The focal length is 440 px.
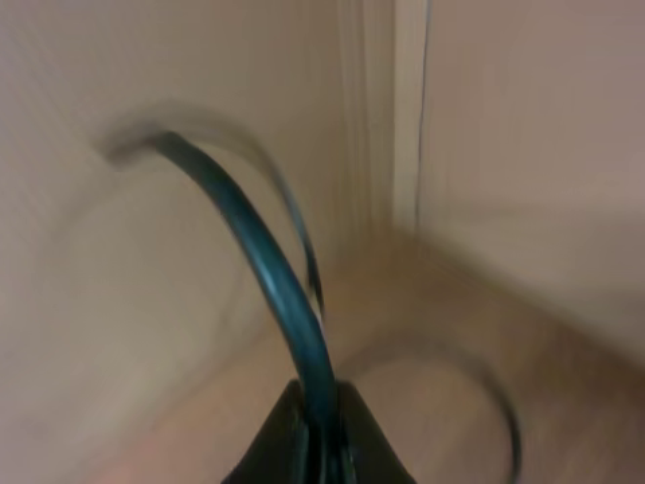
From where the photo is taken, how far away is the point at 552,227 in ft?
1.145

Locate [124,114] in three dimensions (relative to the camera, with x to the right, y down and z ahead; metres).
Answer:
(-0.108, -0.070, 0.237)

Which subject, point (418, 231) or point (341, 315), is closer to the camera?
point (341, 315)

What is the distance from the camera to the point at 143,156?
10.07 inches

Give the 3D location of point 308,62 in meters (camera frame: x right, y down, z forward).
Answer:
(-0.010, -0.125, 0.303)

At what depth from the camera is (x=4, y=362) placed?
0.261m

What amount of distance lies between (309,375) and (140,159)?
22.1 centimetres

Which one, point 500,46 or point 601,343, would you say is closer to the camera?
point 500,46

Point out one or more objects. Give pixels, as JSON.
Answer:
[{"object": "thin black flexible cable", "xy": [264, 262]}]

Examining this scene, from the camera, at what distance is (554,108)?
29.0 cm

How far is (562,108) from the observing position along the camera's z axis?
28.6 cm

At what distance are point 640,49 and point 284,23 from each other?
0.677ft

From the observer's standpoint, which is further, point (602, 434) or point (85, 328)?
point (602, 434)

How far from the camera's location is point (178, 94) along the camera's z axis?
0.829ft

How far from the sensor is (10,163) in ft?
0.695

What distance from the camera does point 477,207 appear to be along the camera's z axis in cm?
39.1

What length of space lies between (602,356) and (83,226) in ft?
1.327

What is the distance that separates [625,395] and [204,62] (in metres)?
0.393
